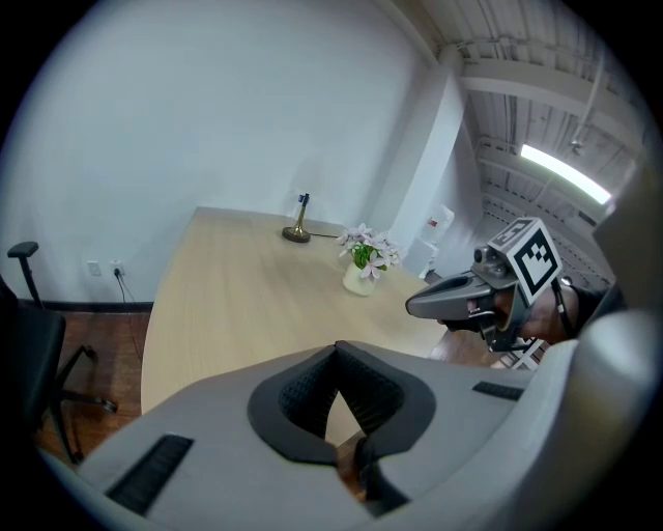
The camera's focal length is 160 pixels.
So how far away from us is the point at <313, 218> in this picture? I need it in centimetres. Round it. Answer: 108 centimetres
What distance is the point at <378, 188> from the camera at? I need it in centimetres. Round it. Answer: 125 centimetres
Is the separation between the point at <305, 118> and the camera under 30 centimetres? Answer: no
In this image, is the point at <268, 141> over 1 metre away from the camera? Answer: no
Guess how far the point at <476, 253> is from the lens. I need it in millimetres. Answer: 172 millimetres
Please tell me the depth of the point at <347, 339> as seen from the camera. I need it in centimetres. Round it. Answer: 30 centimetres
